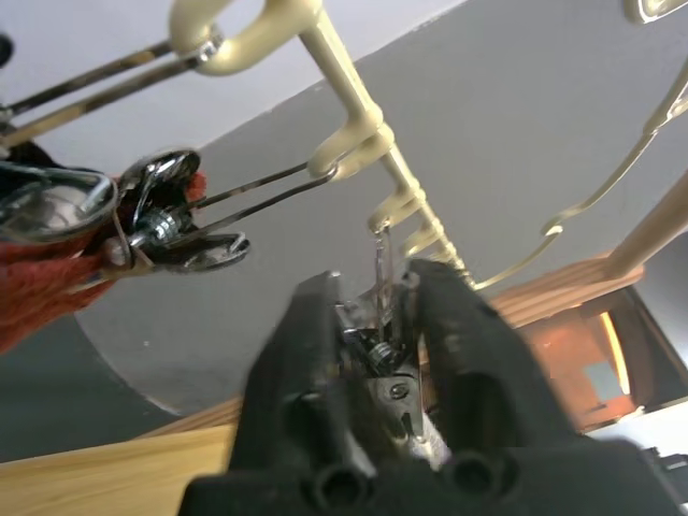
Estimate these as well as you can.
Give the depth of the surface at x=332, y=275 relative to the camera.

0.105 m, roughly.

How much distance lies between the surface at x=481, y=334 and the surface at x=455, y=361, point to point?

Around 0.009 m, point to point.

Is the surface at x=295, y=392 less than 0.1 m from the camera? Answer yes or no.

yes

